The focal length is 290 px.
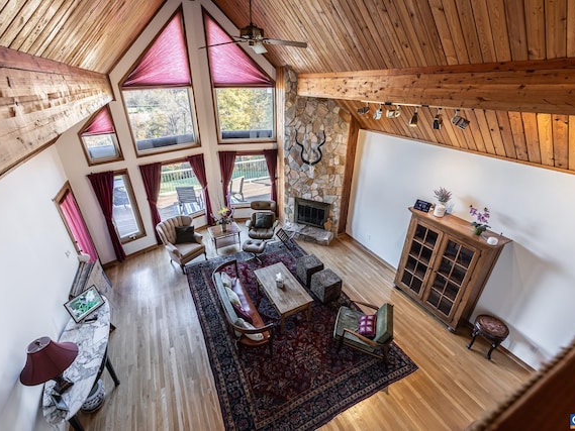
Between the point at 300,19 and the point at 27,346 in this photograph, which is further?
the point at 300,19

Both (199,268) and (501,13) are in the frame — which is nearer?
(501,13)

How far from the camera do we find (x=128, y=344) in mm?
4540

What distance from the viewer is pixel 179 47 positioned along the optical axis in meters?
6.10

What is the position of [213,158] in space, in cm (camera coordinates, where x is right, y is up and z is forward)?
(-191, 146, 745)

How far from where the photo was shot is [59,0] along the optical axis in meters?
2.19

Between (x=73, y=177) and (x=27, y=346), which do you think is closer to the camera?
(x=27, y=346)

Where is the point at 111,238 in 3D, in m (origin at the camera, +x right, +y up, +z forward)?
(-3.81, -0.50, 6.19)

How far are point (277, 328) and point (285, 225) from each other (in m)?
3.26

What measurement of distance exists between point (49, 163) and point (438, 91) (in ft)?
19.0

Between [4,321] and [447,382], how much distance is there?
5.31m

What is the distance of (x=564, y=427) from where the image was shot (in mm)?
362

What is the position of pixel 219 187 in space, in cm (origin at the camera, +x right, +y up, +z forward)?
(-184, 76, 778)

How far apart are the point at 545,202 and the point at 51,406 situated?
6.32 metres

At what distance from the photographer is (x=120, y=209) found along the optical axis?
22.1 ft

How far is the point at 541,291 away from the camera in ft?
13.1

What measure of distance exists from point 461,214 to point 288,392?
12.4 feet

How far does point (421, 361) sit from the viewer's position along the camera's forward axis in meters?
4.34

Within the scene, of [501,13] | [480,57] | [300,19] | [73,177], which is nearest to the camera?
[501,13]

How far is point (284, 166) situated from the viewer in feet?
23.6

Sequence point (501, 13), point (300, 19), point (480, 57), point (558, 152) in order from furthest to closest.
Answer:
point (300, 19) > point (558, 152) > point (480, 57) > point (501, 13)

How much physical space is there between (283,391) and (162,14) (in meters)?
6.95

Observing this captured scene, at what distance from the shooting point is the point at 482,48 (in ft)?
9.15
